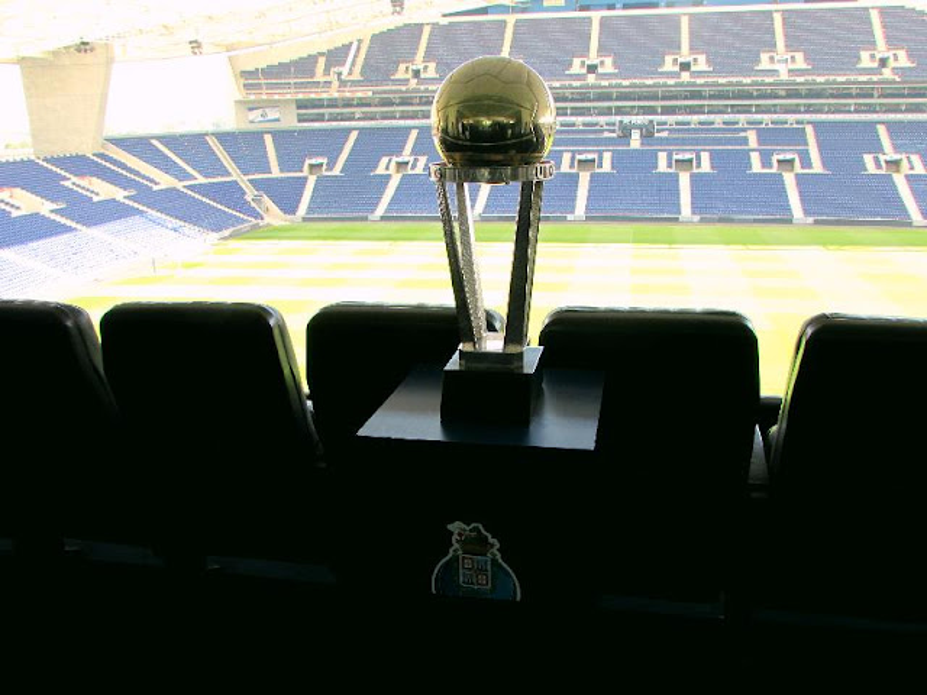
distance from camera to the gold trophy located at (493, 152)?
(a) 2.2 metres
(b) 4.4 metres
(a) 2.2 metres
If you measured straight from the trophy stem located at (523, 265) to the trophy ball top located at (493, 115) with a ruler, what would you get?
(a) 0.3 metres
(b) 0.7 metres
(c) 0.5 metres
(a) 0.3 metres
Give me the depth of the spot at pixel (849, 440).
(a) 2.3 metres
(b) 1.2 metres
(a) 2.3 metres
Need depth of the trophy stem located at (523, 265) from the camera.
(a) 2.3 metres
(b) 3.6 metres
(c) 1.5 metres
(a) 2.3 metres
What's the depth to the table top located at (543, 430)?
(a) 4.1 metres
(b) 2.2 metres
(b) 2.2 metres
For this image, determine the depth of the black stadium seat located at (664, 449).
(a) 4.4 metres
(b) 2.4 metres
(b) 2.4 metres
what is distance of the trophy ball top located at (493, 115) to the camera
(a) 1.0 metres
(b) 4.7 metres
(c) 2.2 metres
(c) 2.2 metres
Distance of the gold trophy located at (493, 152) relative to the black stadium seat located at (664, 449)?
(a) 0.4 metres
(b) 0.7 metres
(b) 0.7 metres
